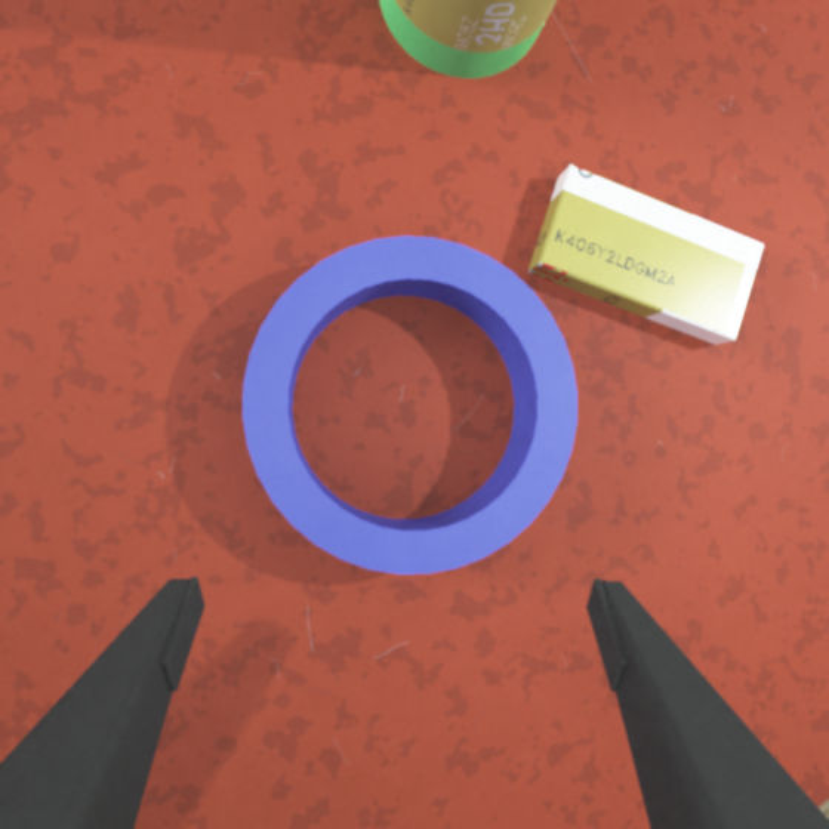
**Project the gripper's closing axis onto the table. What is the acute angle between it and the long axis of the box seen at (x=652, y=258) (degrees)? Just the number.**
18

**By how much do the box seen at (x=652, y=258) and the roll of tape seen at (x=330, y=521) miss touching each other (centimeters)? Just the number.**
1.3

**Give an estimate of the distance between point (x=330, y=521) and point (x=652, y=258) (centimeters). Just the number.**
13.8

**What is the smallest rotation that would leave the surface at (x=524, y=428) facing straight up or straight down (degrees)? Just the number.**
90

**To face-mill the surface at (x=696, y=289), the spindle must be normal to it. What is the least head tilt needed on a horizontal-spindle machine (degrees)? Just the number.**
90

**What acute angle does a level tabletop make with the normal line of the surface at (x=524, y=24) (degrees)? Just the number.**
1

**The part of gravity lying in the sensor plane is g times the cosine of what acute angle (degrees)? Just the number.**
82

